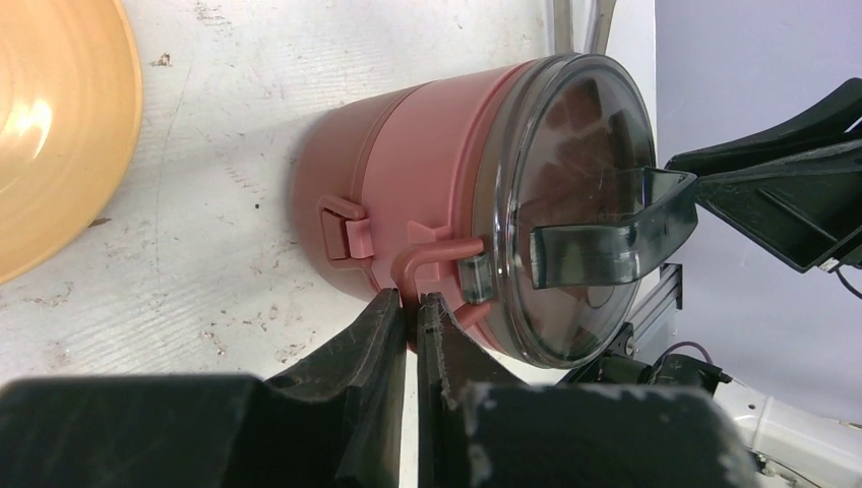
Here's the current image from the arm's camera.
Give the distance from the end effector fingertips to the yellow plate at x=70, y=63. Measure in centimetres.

Roughly 20.0 cm.

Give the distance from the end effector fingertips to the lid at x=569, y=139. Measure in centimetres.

Roughly 9.5 cm.

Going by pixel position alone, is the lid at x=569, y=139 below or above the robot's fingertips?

Above.

